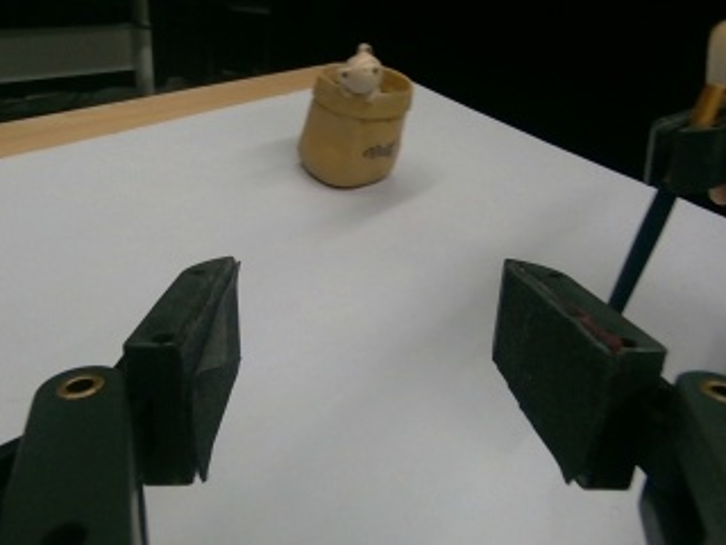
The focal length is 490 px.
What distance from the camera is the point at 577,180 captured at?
0.501 m

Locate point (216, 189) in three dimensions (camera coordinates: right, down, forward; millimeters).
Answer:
(-111, -63, 363)

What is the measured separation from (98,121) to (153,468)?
466mm

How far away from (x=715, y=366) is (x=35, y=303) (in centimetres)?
40.4

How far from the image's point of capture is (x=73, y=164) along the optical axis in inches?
13.72

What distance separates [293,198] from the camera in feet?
1.227

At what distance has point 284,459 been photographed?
8.34 inches

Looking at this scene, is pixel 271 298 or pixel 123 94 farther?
pixel 123 94

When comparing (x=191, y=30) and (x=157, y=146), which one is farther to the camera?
(x=191, y=30)

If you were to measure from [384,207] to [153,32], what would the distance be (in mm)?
1524

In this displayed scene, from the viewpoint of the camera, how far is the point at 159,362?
0.067 m

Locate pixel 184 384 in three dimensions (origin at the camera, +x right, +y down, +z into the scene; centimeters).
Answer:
(-2.6, 1.6, 6.9)

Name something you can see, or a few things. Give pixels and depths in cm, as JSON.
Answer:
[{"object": "tan pot", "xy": [355, 126], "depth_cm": 36.5}]

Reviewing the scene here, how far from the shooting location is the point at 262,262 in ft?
1.016

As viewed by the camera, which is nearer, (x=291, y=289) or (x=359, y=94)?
(x=291, y=289)

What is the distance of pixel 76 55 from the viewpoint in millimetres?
1450

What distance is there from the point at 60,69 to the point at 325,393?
5.484ft

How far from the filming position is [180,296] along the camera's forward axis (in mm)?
81
